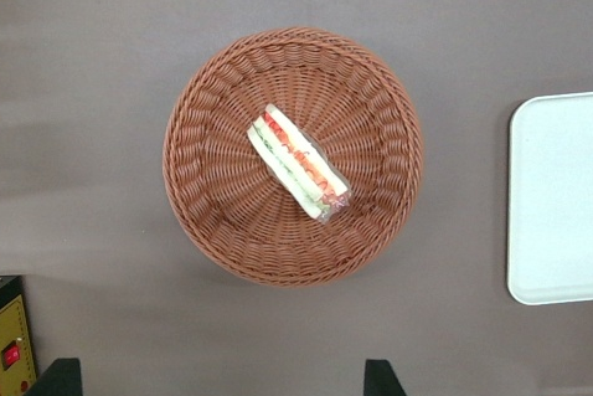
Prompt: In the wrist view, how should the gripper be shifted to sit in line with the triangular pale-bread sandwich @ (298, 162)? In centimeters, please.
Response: right 5.2 centimetres / up 4.7 centimetres

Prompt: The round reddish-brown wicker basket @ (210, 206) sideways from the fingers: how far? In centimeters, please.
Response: left 5.0 centimetres

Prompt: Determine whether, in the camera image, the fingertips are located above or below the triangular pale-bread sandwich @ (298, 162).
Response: below

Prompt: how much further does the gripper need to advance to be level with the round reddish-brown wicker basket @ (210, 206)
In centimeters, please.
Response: 43.7 centimetres

